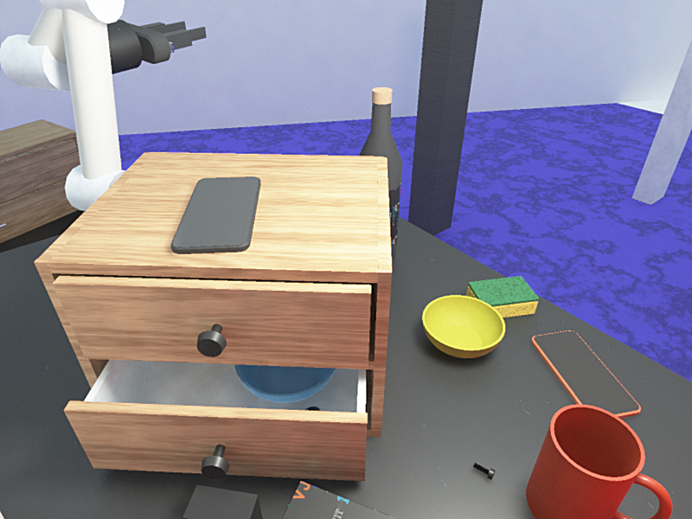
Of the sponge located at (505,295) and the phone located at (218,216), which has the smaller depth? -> The phone
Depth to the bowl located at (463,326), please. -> 73.6 cm
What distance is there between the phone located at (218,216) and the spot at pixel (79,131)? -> 30.4 cm
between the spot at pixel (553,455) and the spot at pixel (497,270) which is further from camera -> The spot at pixel (497,270)
